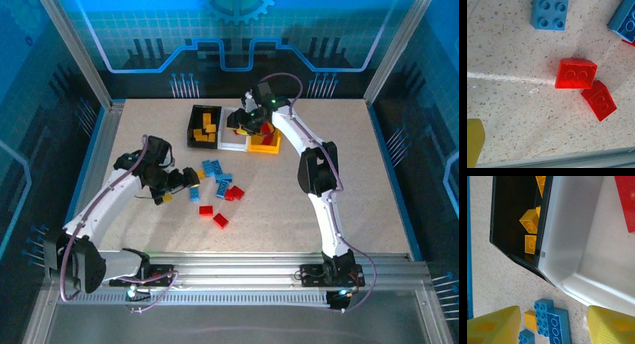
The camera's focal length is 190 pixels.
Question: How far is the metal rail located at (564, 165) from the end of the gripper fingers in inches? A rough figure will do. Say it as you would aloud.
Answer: Ten inches

